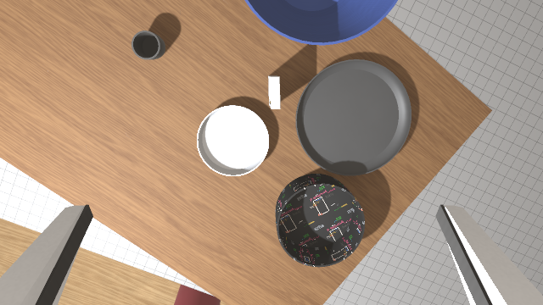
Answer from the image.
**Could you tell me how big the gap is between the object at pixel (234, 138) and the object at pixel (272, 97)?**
1.9cm

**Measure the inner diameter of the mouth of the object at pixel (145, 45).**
2.9cm

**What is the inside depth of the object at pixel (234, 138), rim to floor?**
1.5cm

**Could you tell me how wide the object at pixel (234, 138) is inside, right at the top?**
8.9cm

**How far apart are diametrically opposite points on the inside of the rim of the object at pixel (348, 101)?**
14.9cm

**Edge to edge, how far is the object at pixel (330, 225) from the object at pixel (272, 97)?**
10.3cm

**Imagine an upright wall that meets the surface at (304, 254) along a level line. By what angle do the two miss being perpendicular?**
89 deg

